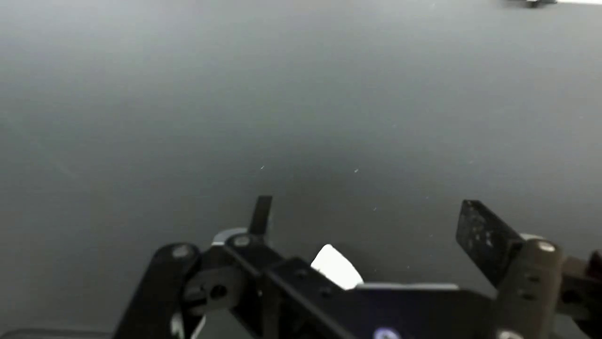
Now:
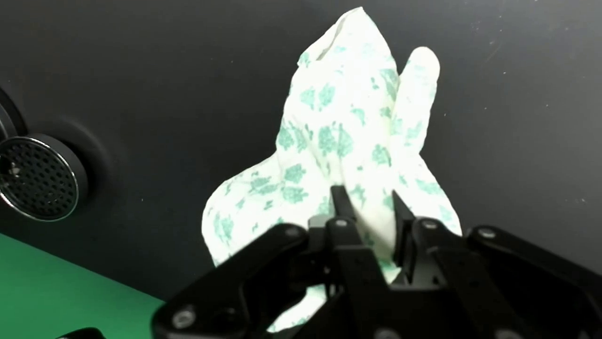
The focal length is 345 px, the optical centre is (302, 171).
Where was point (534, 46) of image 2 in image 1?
[440, 217]
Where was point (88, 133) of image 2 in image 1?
out of view
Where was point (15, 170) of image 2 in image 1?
out of view
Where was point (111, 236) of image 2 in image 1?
out of view
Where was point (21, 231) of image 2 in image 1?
out of view
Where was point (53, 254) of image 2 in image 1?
out of view
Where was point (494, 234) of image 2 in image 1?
on the gripper
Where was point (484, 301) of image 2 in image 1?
on the gripper
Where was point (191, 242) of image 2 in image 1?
out of view
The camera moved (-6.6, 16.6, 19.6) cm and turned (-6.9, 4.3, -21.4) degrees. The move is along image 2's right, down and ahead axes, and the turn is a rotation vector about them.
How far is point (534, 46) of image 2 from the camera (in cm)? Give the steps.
Match in image 1: (440, 217)
Lens distortion: small
Corrected for the turn = (440, 217) rotated by (6.9, -4.3, 21.4) degrees = (392, 216)
Disparity in y = 216 - 46 = 170 px
Pixels from centre = 216 - 171 = 45 px
Depth = (focal length * move down - pixels from centre * move ahead) / disparity = (345 * 16.6 - 45 * 19.6) / 170 = (5727 - 882) / 170 = 4845 / 170 = 28.5 cm
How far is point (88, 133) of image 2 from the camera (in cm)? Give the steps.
Match in image 1: out of view, so can't triangulate
Estimated depth ≈ 35.0 cm
